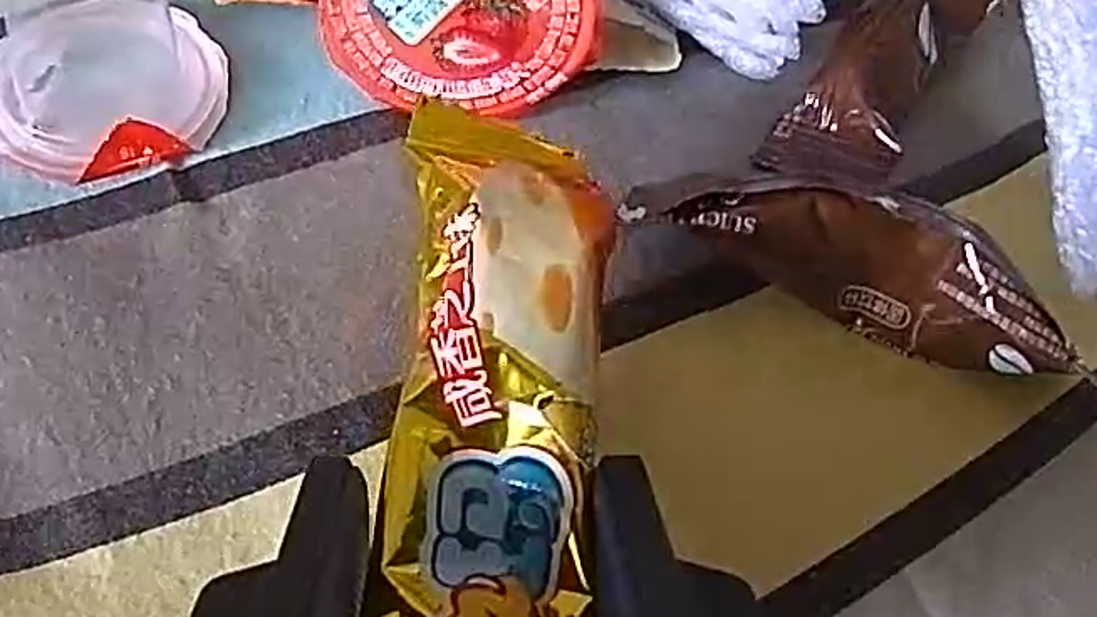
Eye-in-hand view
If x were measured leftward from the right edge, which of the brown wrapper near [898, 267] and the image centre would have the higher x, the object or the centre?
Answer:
the centre
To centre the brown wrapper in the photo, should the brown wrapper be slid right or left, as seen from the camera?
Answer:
left
